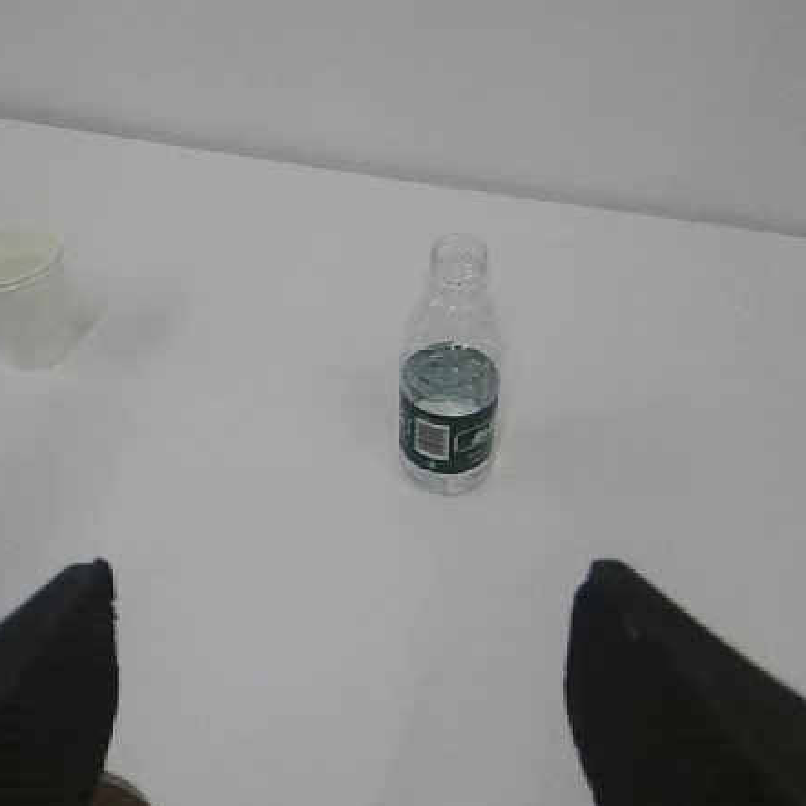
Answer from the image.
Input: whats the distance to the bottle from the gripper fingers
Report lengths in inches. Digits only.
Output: 15.1
